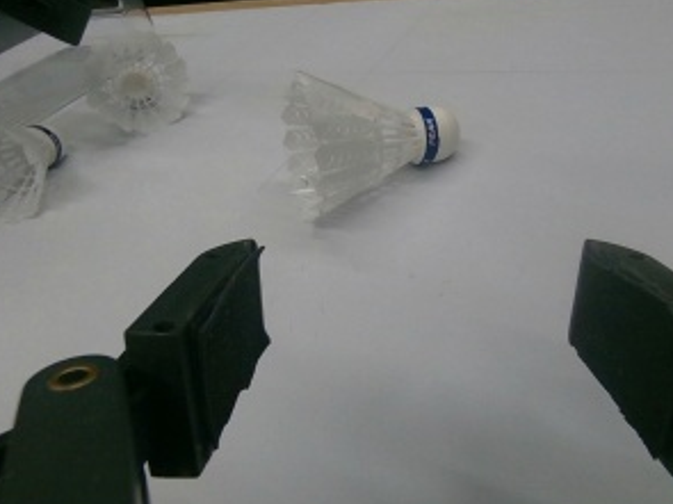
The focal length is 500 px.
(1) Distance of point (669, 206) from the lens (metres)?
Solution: ~0.180 m
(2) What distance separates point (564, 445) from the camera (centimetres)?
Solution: ~12.5 cm
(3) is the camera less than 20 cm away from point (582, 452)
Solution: Yes
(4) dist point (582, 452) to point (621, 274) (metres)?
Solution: ~0.066 m
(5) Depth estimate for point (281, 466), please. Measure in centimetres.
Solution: ~14.1 cm
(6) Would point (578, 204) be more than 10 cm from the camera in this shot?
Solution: Yes
